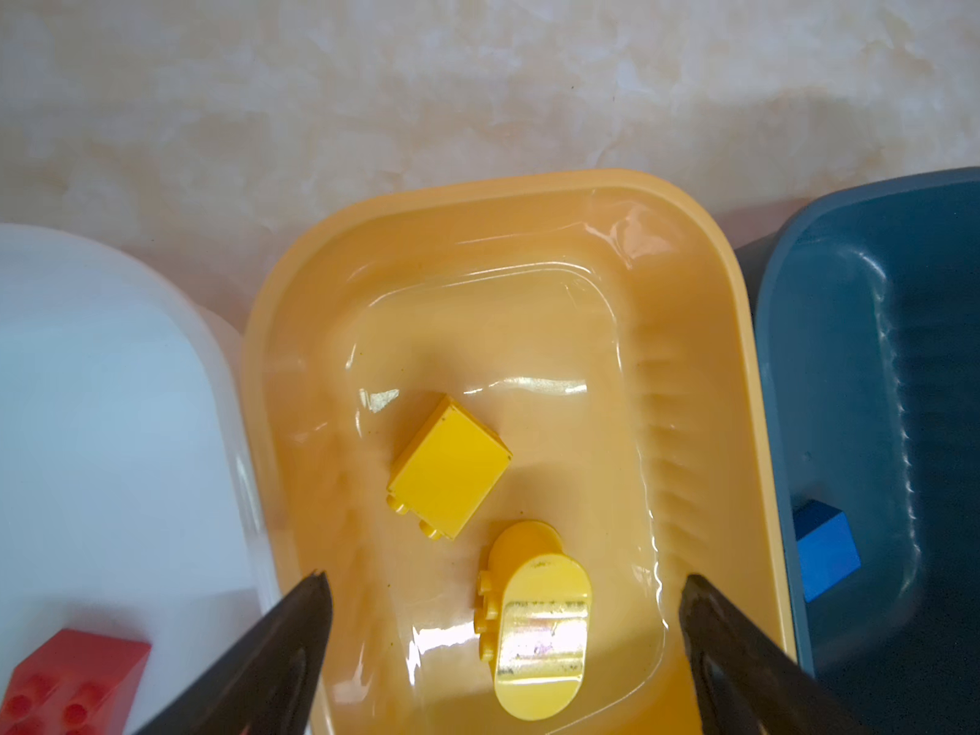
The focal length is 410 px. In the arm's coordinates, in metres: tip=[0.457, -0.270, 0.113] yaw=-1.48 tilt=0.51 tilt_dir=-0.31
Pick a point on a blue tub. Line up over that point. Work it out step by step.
Blue tub: pixel (911, 330)
Where the gripper would land: (464, 502)
Error right in the image ≈ 0.256 m
Error up in the image ≈ 0.067 m
Image right, in the arm's axes = (cos(yaw), sin(yaw)) = (cos(-1.48), sin(-1.48)) = (0.091, -0.996)
Image up, in the arm's axes = (-sin(yaw), cos(yaw)) = (0.996, 0.091)
Move = error right × image right + error up × image up = 0.256 × (0.091, -0.996) + 0.067 × (0.996, 0.091) = (0.090, -0.249) m
Target = tip + move = (0.457, -0.270) + (0.090, -0.249) = (0.547, -0.519) m
Distance to move = √(0.090² + (-0.249)²) = 0.265 m
Already lined up (within 0.02 m)? 0.265 ≥ 0.02, so no
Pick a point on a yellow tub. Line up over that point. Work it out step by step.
Yellow tub: pixel (543, 297)
Where the gripper would land: (464, 502)
Error right in the image ≈ 0.041 m
Error up in the image ≈ 0.079 m
Image right, in the arm's axes = (cos(yaw), sin(yaw)) = (cos(-1.48), sin(-1.48)) = (0.091, -0.996)
Image up, in the arm's axes = (-sin(yaw), cos(yaw)) = (0.996, 0.091)
Move = error right × image right + error up × image up = 0.041 × (0.091, -0.996) + 0.079 × (0.996, 0.091) = (0.082, -0.034) m
Target = tip + move = (0.457, -0.270) + (0.082, -0.034) = (0.539, -0.304) m
Distance to move = √(0.082² + (-0.034)²) = 0.089 m
Already lined up (within 0.02 m)? 0.089 ≥ 0.02, so no
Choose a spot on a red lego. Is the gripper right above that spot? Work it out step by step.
Red lego: pixel (74, 685)
Where the gripper would land: (464, 502)
Error right in the image ≈ -0.133 m
Error up in the image ≈ -0.054 m
Image right, in the arm's axes = (cos(yaw), sin(yaw)) = (cos(-1.48), sin(-1.48)) = (0.091, -0.996)
Image up, in the arm's axes = (-sin(yaw), cos(yaw)) = (0.996, 0.091)
Move = error right × image right + error up × image up = -0.133 × (0.091, -0.996) + (-0.054) × (0.996, 0.091) = (-0.066, 0.128) m
Target = tip + move = (0.457, -0.270) + (-0.066, 0.128) = (0.391, -0.142) m
Distance to move = √((-0.066)² + 0.128²) = 0.144 m
Lined up (within 0.02 m)? 0.144 ≥ 0.02, so no
